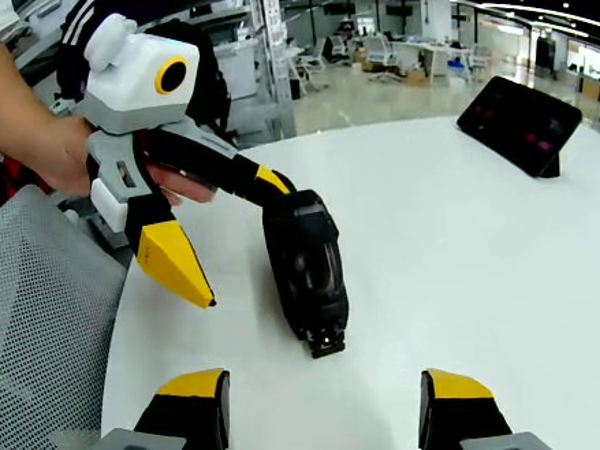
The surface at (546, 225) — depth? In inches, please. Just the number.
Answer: 9.7
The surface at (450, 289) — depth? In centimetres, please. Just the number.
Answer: 21.2
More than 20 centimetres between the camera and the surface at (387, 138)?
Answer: Yes.
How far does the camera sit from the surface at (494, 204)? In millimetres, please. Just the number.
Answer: 289
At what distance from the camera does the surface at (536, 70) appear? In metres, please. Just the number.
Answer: 3.407
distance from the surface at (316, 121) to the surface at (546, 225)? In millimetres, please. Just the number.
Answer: 2681
